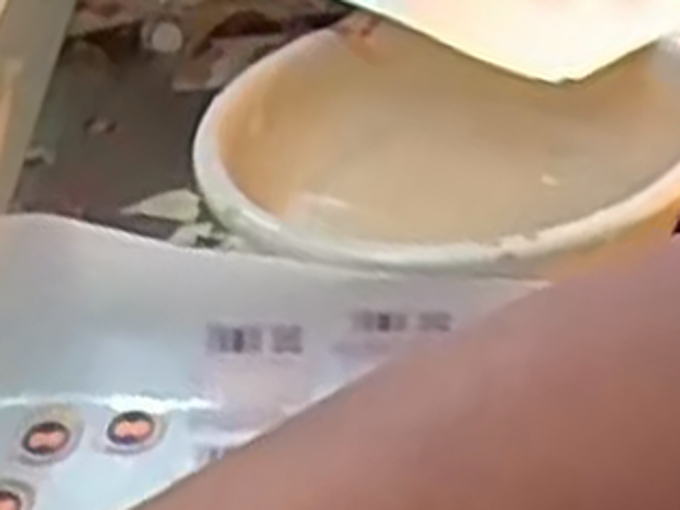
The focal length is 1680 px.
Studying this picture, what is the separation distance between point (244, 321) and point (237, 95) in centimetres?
11.9

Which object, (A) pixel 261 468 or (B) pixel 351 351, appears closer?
(A) pixel 261 468

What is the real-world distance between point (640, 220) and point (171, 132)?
11.48 inches

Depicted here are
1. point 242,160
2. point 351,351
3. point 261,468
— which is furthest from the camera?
point 242,160

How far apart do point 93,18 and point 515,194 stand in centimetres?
28.9

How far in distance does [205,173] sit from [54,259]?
0.230ft

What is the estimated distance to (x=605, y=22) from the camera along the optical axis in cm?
66.9

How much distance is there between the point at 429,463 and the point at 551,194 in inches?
17.00

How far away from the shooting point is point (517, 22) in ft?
2.152

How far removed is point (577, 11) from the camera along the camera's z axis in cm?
66.8

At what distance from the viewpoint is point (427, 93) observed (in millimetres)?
668

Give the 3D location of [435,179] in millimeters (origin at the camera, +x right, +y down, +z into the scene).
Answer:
(37, -30, 659)

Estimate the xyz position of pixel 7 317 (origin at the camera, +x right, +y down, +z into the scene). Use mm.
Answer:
(-117, 22, 584)

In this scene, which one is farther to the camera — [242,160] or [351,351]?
[242,160]

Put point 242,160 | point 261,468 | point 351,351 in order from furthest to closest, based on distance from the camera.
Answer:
1. point 242,160
2. point 351,351
3. point 261,468

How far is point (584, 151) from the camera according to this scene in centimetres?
64.5

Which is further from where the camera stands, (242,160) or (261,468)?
(242,160)

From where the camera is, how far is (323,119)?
0.666 metres

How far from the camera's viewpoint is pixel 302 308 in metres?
0.582

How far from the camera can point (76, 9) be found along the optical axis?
0.849 m

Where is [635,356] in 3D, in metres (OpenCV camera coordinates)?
(0.042, 0.014, 0.242)

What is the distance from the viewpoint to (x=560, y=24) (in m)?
0.662

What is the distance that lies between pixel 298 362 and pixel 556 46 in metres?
0.168
